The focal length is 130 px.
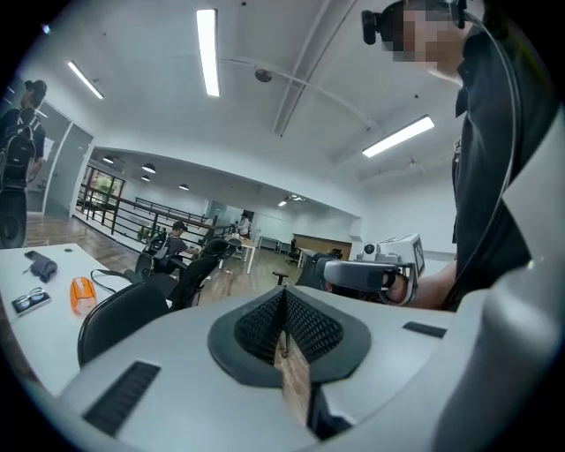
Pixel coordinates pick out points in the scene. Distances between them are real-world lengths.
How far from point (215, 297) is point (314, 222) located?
478.8 centimetres

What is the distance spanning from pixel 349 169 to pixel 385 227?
1.814m

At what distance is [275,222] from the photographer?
5826 millimetres

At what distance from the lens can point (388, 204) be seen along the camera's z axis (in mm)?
2796

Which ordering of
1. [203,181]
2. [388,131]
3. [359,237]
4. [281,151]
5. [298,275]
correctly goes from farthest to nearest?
[203,181] > [298,275] > [359,237] > [281,151] > [388,131]

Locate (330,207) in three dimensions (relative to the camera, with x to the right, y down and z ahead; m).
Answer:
(1.233, -0.420, 3.235)

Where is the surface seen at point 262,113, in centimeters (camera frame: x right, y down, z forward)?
(-39.6, -233.5, 231.5)

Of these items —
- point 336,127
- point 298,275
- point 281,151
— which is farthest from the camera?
point 298,275

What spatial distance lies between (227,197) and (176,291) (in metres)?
5.129

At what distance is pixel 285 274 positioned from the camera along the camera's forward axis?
5.469 ft

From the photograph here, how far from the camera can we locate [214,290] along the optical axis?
6.560 ft

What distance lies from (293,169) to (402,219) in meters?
2.736

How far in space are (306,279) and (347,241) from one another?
287.7cm

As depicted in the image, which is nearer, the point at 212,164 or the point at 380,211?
the point at 212,164

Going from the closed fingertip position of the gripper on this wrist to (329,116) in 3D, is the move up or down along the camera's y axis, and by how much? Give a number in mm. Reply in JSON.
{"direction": "up", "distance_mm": 2041}

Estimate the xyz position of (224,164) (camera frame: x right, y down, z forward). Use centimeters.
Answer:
(-118.3, -125.0, 252.6)

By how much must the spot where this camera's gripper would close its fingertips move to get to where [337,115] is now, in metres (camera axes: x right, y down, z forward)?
(0.998, -2.019, 1.787)

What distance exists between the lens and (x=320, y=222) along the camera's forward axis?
5.614 metres

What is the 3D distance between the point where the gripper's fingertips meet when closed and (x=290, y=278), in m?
4.003

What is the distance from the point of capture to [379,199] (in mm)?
3098

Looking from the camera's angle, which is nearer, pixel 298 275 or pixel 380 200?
pixel 380 200

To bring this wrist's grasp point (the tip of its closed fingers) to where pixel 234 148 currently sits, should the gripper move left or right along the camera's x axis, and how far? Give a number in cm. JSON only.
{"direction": "left", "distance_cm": 103.0}

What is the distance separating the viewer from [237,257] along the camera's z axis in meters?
4.600

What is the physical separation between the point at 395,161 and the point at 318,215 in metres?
3.710

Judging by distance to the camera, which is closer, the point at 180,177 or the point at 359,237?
the point at 359,237

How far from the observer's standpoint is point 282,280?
162.9 centimetres

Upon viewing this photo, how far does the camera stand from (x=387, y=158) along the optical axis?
7.587ft
